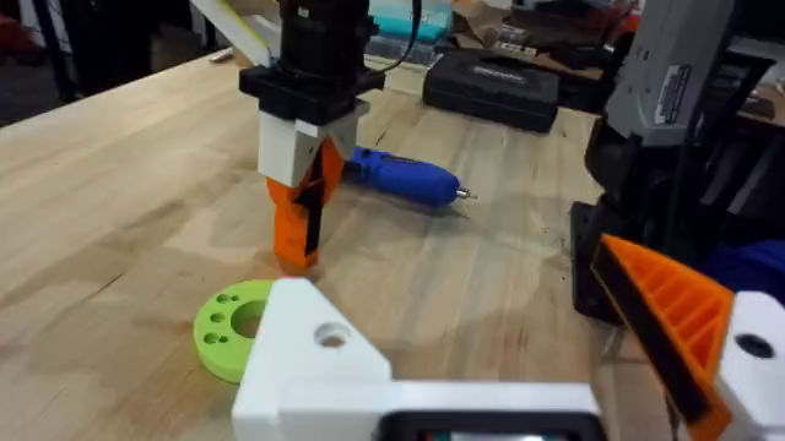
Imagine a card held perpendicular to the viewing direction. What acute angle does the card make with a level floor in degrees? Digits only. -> 56
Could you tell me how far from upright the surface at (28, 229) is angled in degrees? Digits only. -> 90
